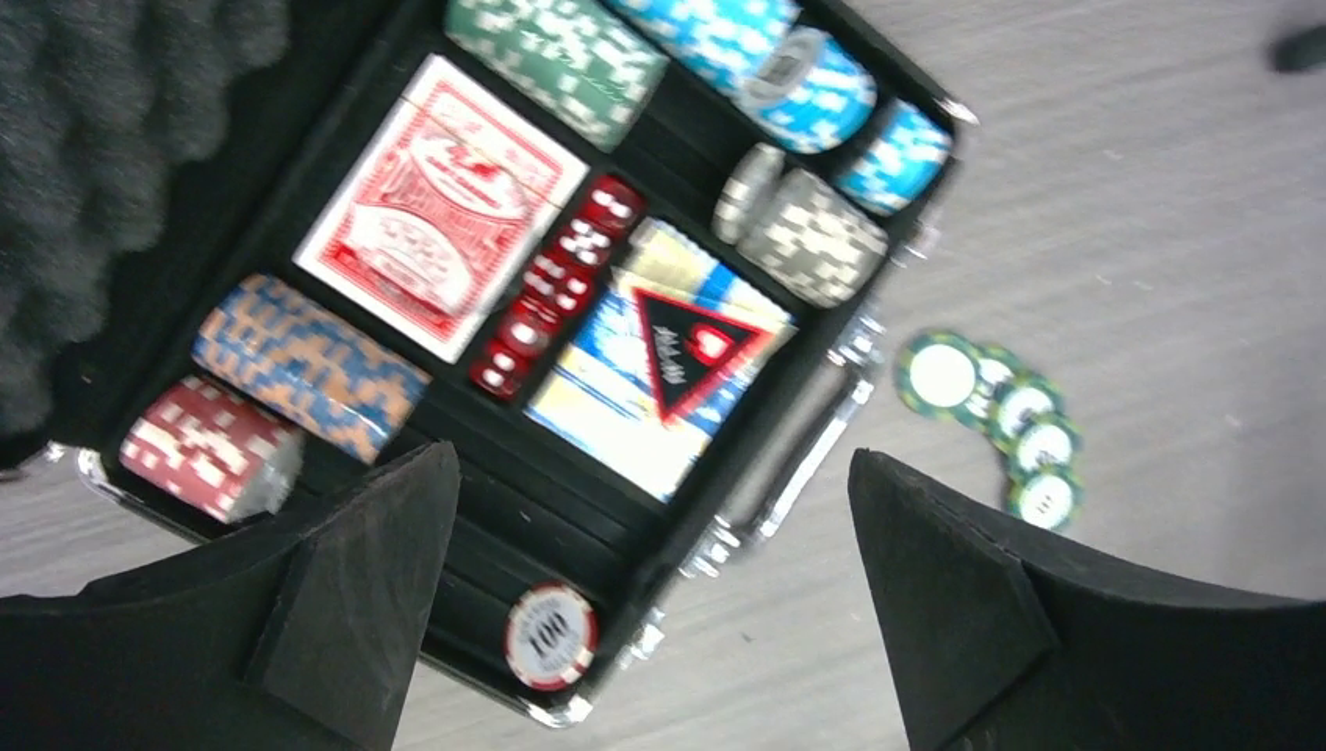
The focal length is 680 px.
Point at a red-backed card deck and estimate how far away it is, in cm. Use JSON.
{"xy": [457, 186], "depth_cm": 24.4}
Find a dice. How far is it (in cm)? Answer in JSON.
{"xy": [615, 204], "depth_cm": 25.4}
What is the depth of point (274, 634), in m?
0.08
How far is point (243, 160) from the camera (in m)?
0.22
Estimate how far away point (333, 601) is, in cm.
9.3
